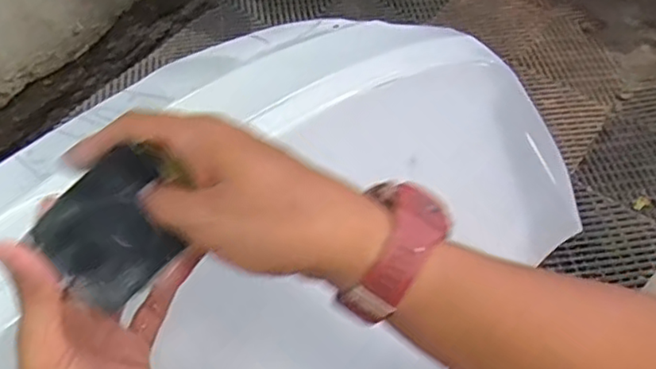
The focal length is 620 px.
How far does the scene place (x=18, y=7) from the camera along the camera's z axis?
1.120m

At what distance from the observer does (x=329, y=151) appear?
657mm

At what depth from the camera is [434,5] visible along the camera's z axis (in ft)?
4.280

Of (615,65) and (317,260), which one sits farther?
(615,65)

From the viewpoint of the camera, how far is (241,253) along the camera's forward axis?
29.7 centimetres

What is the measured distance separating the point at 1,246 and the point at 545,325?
269mm

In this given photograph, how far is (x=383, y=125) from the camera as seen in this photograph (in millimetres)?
661

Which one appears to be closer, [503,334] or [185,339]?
[503,334]

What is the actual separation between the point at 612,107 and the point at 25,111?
1.149m

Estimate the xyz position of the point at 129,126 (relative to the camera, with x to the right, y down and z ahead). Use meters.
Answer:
(-0.104, -0.031, 0.325)

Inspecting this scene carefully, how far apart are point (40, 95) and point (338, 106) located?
858 millimetres

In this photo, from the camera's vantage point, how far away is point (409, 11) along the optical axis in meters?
1.310

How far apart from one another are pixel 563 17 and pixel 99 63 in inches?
39.05

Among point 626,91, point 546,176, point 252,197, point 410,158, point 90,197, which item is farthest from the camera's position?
point 626,91

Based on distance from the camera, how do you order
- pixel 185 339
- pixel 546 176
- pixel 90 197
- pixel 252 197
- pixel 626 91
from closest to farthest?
1. pixel 252 197
2. pixel 90 197
3. pixel 185 339
4. pixel 546 176
5. pixel 626 91

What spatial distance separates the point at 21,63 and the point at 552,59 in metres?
1.027

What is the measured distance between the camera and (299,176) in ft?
1.010

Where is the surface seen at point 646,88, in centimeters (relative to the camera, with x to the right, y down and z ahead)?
(61.3, -18.5, 119.1)

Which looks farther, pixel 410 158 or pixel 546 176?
pixel 546 176

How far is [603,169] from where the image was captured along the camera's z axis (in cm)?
107.0

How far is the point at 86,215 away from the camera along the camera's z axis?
1.161 ft

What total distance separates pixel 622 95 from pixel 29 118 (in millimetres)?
1175

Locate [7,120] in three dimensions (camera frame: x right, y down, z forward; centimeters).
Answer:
(-63.8, -12.7, 123.1)
